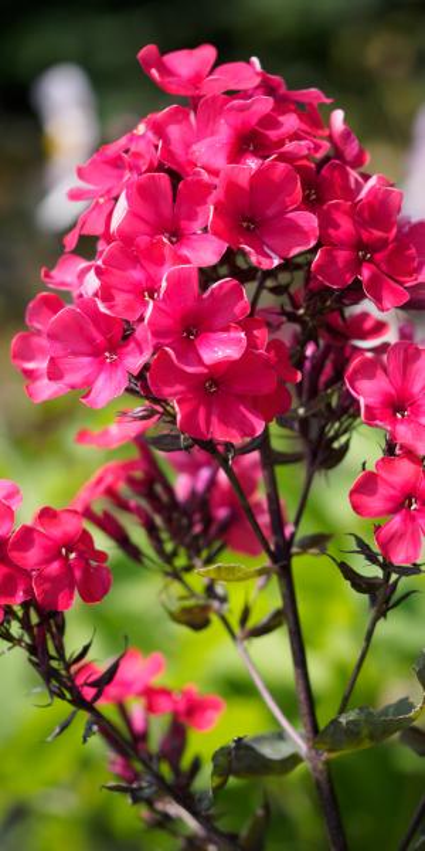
Of the flower cluster at (148, 705) and the small pink flower at (367, 246), the lower depth value goes to the small pink flower.
For the thin branch at (265, 690) versus the spot at (252, 375), closer to the camera is the spot at (252, 375).
The range from the camera to the magenta petal at (289, 233) is 437mm.
The scene depth at the green leaf at (254, 758) is 484mm.
